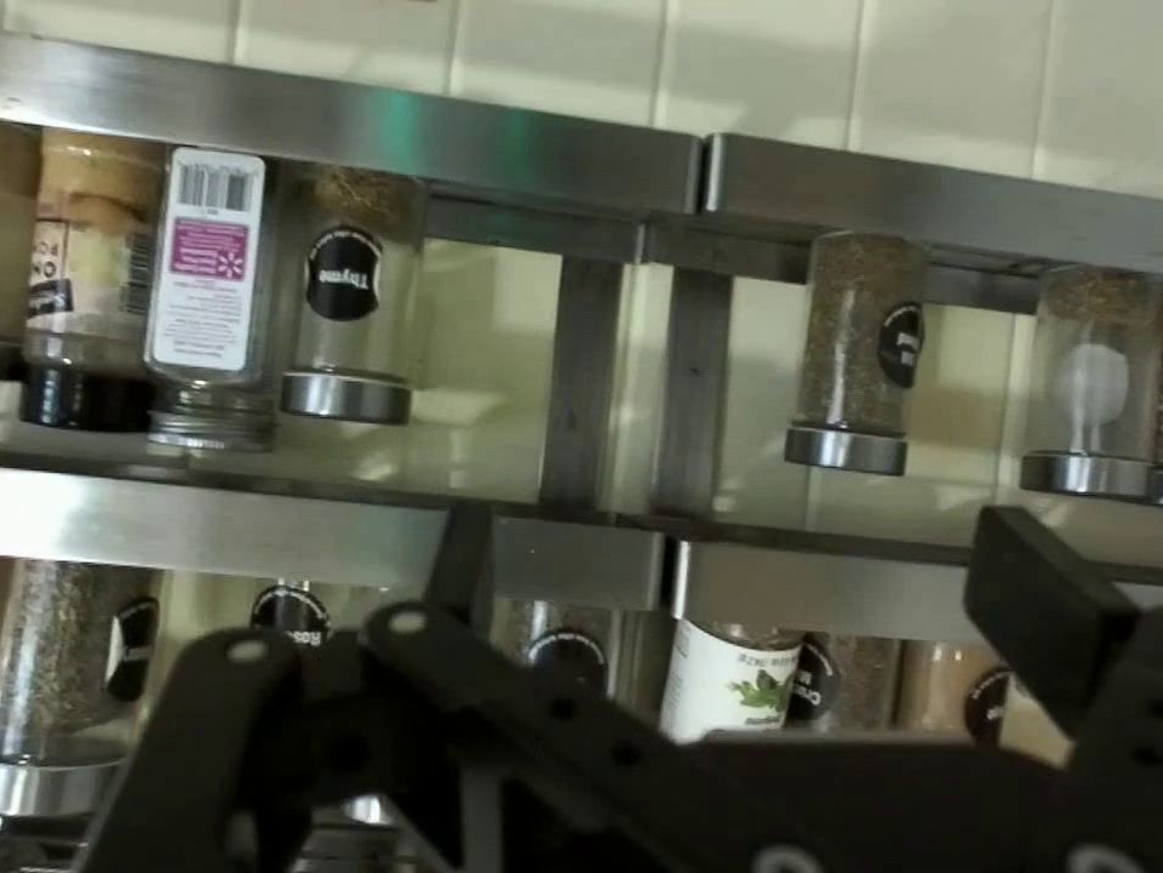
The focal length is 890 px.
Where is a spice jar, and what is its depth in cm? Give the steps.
Position in the image: (362, 207)
Edges: (303, 290), (412, 300)
Size in the image = sqrt((412 - 303)^2 + (300 - 290)^2) = 109 px
True size: about 3.6 cm
Depth = focal length * true size / size in the image = 890 * 3.6 / 109 = 29.4 cm
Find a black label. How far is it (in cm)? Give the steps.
Position in the image: (345, 252)
Edges: (341, 320), (346, 227)
Size in the image = sqrt((346 - 341)^2 + (320 - 227)^2) = 93 px
True size: about 3.1 cm
Depth = focal length * true size / size in the image = 890 * 3.1 / 93 = 29.7 cm
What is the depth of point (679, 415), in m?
0.359
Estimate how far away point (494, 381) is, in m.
0.354
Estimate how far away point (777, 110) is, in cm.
36.8
